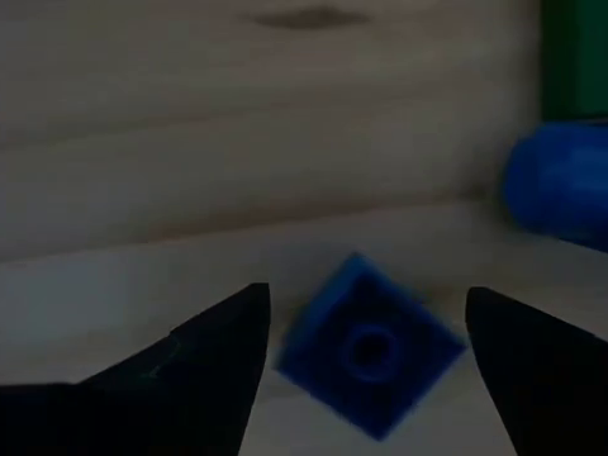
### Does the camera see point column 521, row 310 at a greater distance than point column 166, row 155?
nope

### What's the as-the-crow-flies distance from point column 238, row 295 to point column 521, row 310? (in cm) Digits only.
6.3

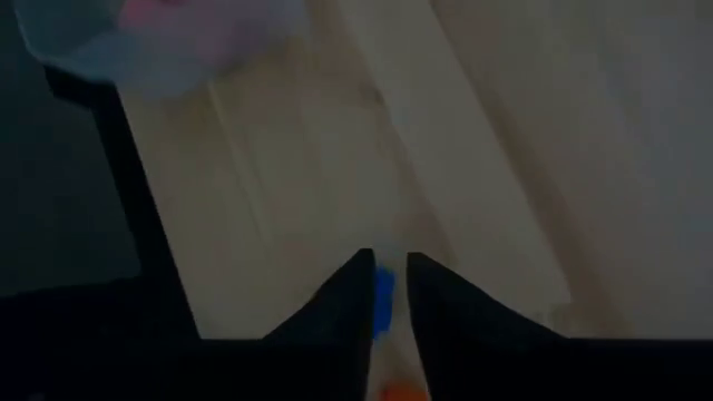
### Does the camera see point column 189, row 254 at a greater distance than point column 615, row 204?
yep

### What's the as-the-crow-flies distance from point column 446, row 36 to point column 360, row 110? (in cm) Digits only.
6.1

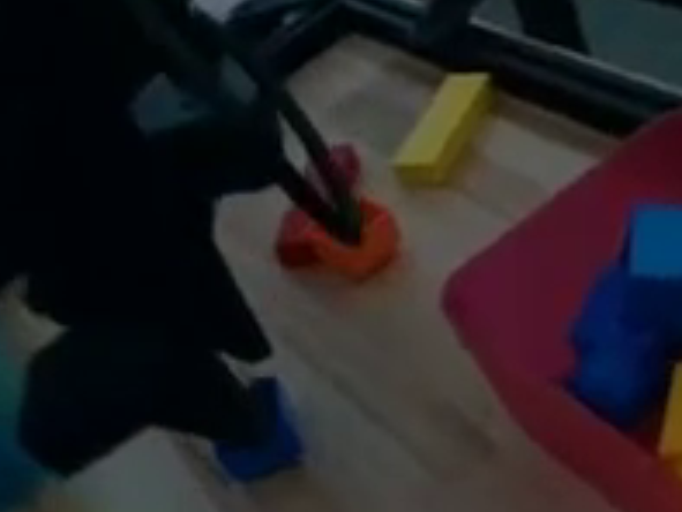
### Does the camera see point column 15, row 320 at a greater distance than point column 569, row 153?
yep

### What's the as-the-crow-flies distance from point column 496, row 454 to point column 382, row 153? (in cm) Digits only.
22.8

